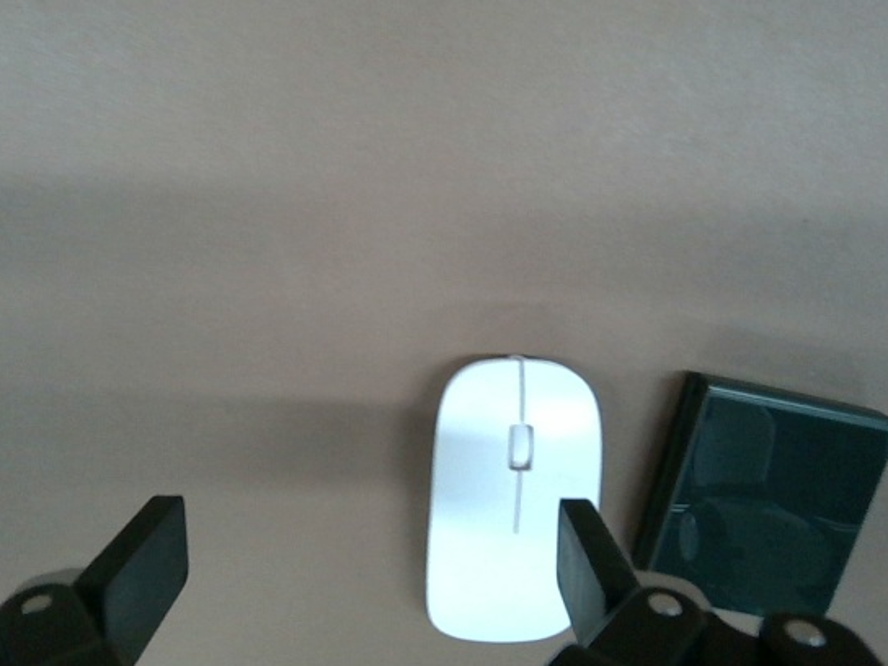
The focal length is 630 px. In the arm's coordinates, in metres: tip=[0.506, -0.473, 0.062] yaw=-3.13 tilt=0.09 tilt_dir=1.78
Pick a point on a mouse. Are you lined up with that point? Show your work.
Mouse: at (516, 449)
Going straight down, the gripper lands at: (380, 433)
Error right in the picture ≈ 0.046 m
Error up in the picture ≈ 0.002 m
Picture right, in the arm's axes = (cos(yaw), sin(yaw)) = (cos(-3.13), sin(-3.13)) = (-1.000, -0.012)
Picture up, in the arm's axes = (-sin(yaw), cos(yaw)) = (0.012, -1.000)
Move = error right × picture right + error up × picture up = 0.046 × (-1.000, -0.012) + 0.002 × (0.012, -1.000) = (-0.046, -0.003) m
Goal = tip + move = (0.506, -0.473) + (-0.046, -0.003) = (0.460, -0.476) m
Length of the move = √((-0.046)² + (-0.003)²) = 0.046 m
Lined up (within 0.02 m)? 0.046 ≥ 0.02, so no
